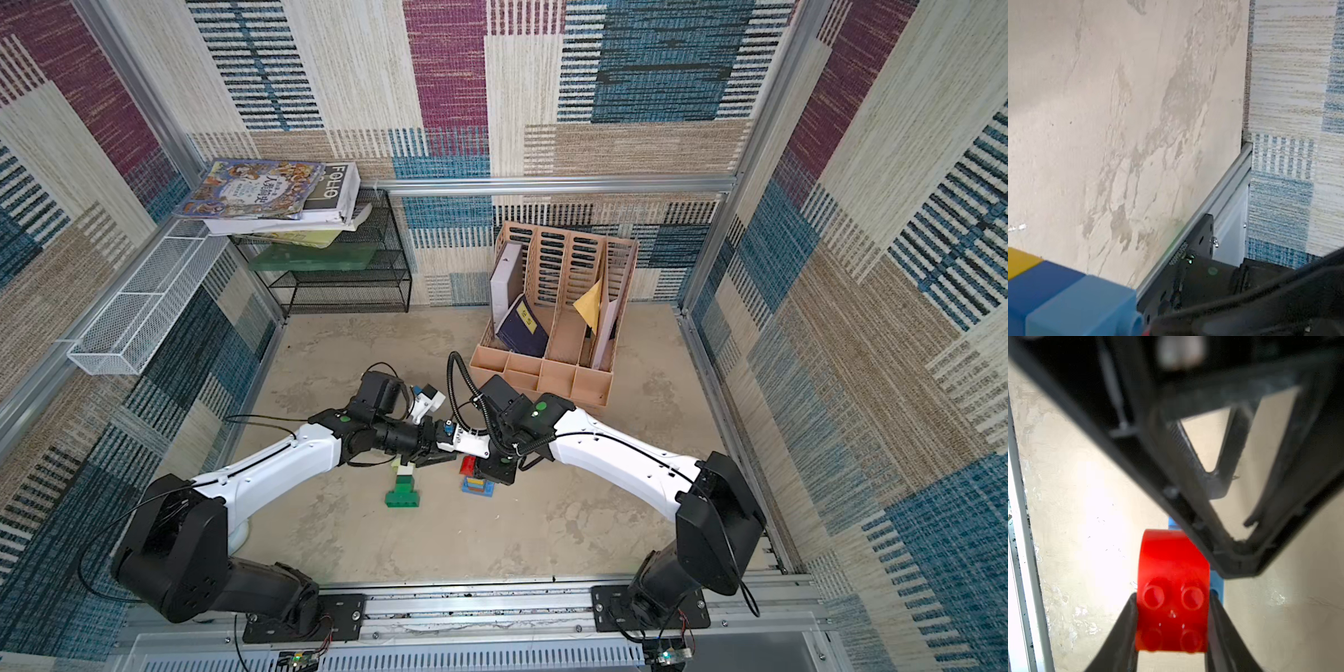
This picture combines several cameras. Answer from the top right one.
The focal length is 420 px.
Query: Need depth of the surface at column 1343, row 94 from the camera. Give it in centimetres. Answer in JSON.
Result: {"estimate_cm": 65.8}
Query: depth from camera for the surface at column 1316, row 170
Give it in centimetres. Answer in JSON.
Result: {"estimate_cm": 70.8}
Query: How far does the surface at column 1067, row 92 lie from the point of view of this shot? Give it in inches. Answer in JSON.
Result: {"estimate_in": 10.4}
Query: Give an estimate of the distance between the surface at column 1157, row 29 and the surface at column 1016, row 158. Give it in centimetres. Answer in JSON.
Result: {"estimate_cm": 18.7}
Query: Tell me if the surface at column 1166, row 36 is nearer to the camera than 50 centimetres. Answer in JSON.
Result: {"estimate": true}
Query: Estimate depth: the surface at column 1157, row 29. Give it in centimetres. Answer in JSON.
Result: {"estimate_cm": 36.5}
